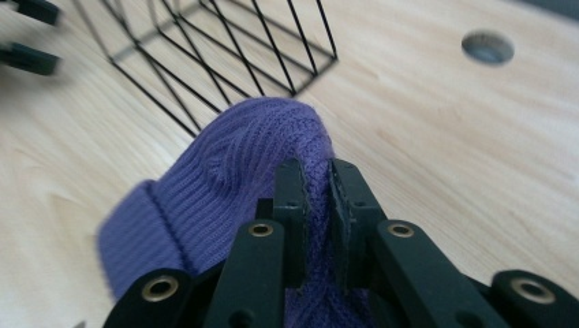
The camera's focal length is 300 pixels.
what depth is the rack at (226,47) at Maybe 32.3cm.
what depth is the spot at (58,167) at Maybe 26.5cm.
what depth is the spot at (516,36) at Maybe 30.6cm.
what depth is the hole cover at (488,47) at Maybe 30.1cm.
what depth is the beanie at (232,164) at Maybe 16.2cm.
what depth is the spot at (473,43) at Maybe 30.5cm.
